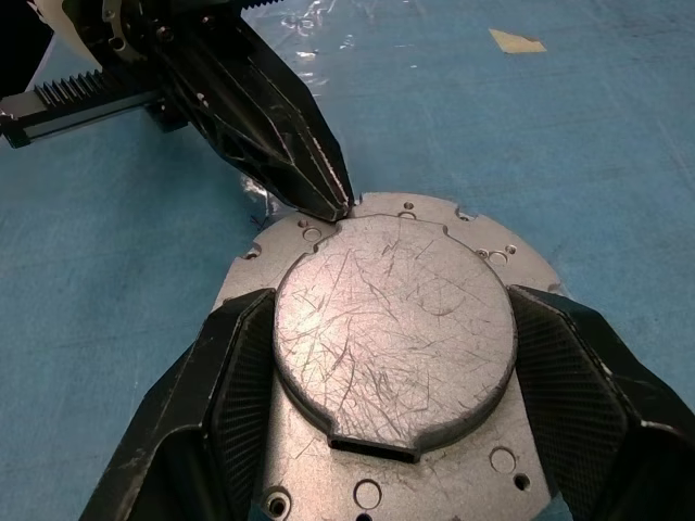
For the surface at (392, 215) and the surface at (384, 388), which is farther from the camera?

The surface at (392, 215).

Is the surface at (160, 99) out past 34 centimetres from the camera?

No.

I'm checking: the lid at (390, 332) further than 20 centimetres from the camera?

No.

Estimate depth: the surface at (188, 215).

17.0 centimetres.

